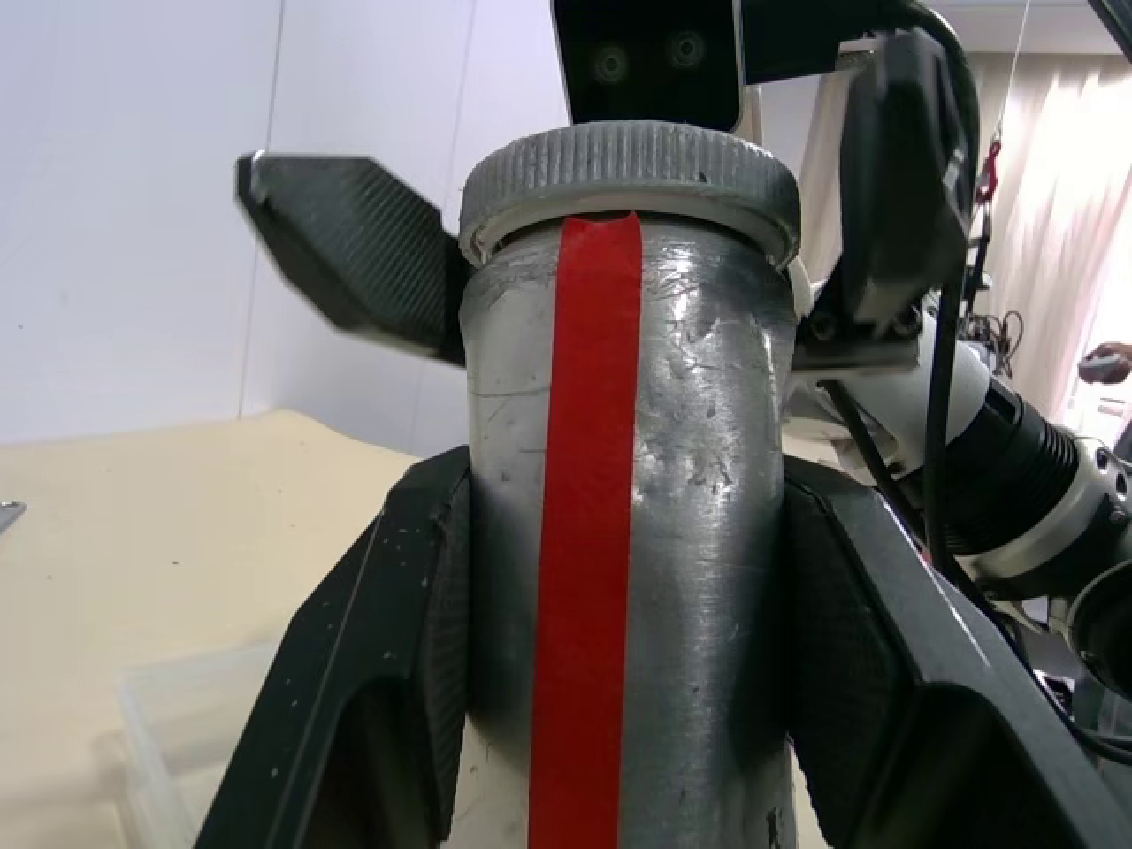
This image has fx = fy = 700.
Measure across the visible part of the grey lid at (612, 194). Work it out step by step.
Actual size ≈ 4.4 cm
Edge pixels: (464, 193), (797, 197)
Size in the image = √((797 - 464)² + (197 - 193)²) = 333 px
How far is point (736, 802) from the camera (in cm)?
7.3
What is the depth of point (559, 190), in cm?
8.5
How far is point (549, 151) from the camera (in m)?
0.086
